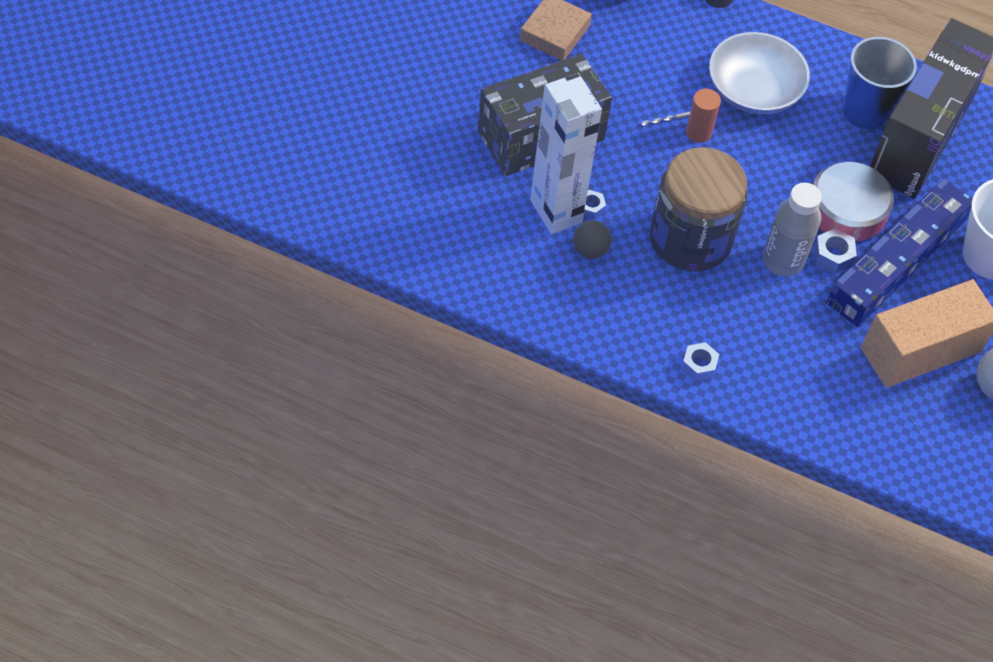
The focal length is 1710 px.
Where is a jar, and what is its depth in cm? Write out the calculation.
Location: (698, 209)
Edges: (679, 268), (716, 150)
Span in the image = √((716 − 679)² + (268 − 150)²) = 124 px
Real span ≈ 12.8 cm
Distance from the camera = focal length × real span ÷ span in the image = 1710 × 12.8 ÷ 124 = 176.5 cm
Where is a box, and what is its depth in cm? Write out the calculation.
Location: (900, 253)
Edges: (884, 236), (916, 268)
Span in the image = √((916 − 884)² + (268 − 236)²) = 45 px
Real span ≈ 4.7 cm
Distance from the camera = focal length × real span ÷ span in the image = 1710 × 4.7 ÷ 45 = 178.6 cm
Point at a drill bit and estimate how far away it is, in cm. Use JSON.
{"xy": [666, 118], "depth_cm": 185.9}
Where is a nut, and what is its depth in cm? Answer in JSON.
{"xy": [597, 201], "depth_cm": 179.3}
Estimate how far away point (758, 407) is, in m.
1.681
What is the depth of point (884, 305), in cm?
175.2
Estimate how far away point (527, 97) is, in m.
1.776
